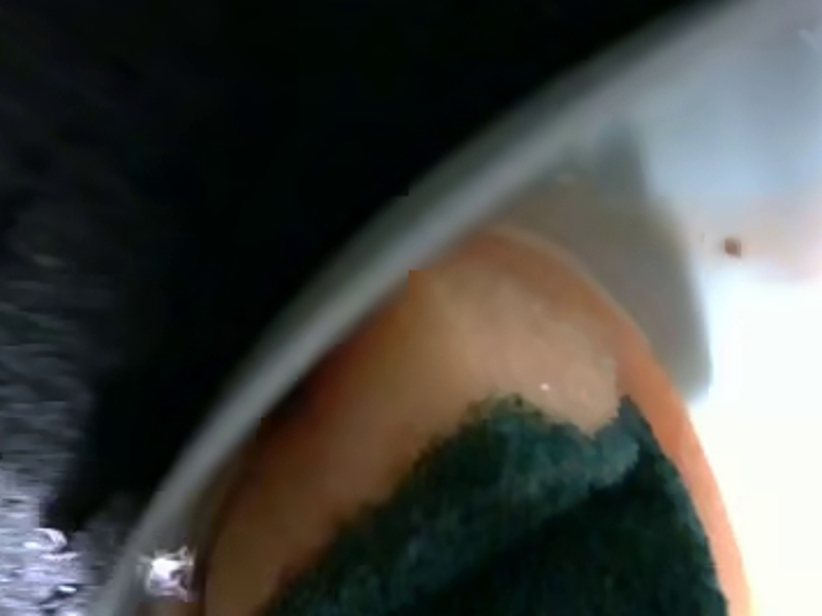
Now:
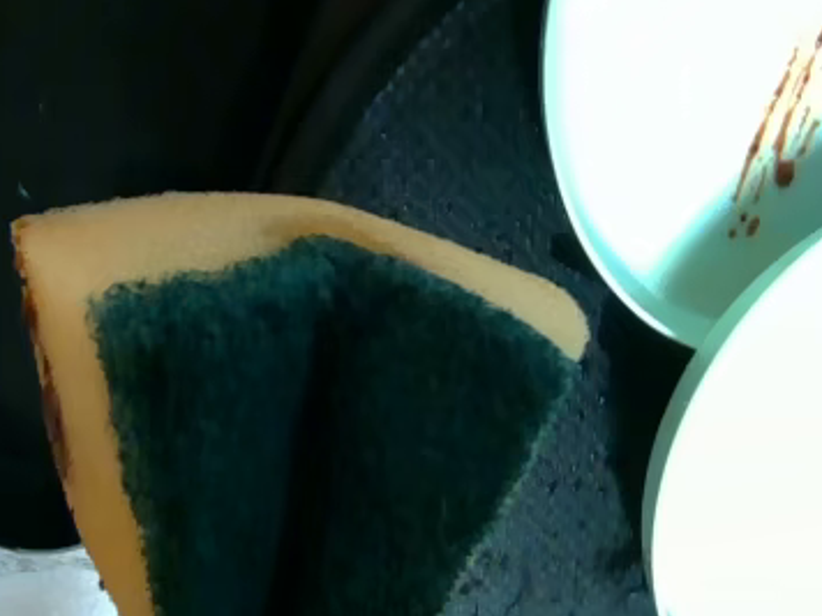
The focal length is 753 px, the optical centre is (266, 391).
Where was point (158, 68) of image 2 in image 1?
out of view
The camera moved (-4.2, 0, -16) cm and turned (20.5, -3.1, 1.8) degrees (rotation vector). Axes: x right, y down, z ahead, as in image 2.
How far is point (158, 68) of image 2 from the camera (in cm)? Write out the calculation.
Same point in image 1: out of view, so can't triangulate
Depth by eye ≈ 19.3 cm
